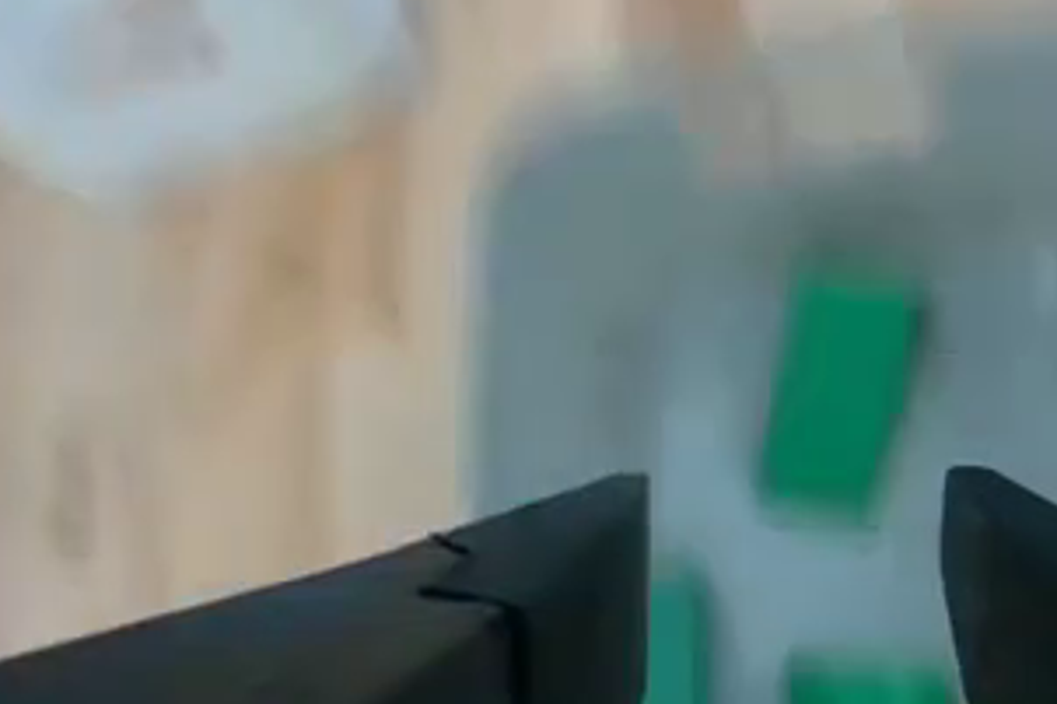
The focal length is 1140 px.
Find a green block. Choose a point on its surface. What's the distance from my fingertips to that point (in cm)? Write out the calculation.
Where the fingertips would meet: pixel (795, 525), depth ~ 11.0 cm
Green block: pixel (855, 313), depth ~ 26.8 cm
Ahead = object depth - fingertip depth = 26.8 - 11.0 = 15.8 cm
Right of the fingertips ~ 2.9 cm
Down from the fingertips ~ -2.2 cm
Distance = sqrt(ahead**2 + right**2 + down**2) = sqrt(15.8**2 + 2.9**2 + (-2.2)**2) = 16.2 cm
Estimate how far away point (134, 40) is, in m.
0.315
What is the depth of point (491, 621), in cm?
6.4
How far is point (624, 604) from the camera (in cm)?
8.8
